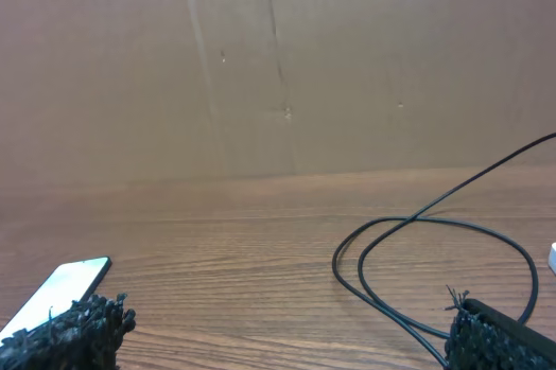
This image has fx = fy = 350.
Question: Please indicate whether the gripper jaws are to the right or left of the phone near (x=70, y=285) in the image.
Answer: right

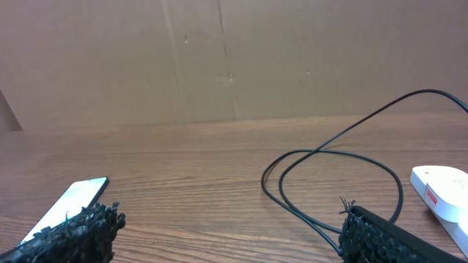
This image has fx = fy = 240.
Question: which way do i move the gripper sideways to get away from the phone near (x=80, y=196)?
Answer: right

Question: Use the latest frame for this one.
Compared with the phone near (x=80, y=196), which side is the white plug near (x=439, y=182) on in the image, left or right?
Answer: right

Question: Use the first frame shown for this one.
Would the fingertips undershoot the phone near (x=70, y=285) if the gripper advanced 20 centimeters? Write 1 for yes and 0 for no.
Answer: 1

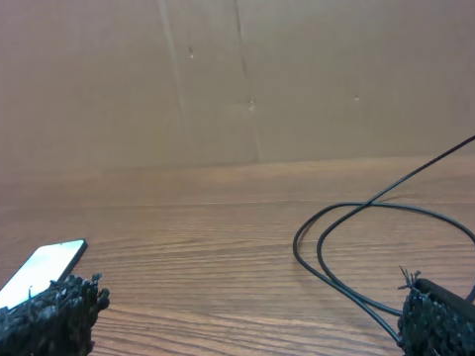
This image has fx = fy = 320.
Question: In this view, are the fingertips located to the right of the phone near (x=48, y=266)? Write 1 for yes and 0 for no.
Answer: 1

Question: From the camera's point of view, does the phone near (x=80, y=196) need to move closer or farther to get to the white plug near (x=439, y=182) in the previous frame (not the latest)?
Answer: closer

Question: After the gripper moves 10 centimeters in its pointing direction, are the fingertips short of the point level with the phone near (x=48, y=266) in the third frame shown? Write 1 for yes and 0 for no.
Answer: 1

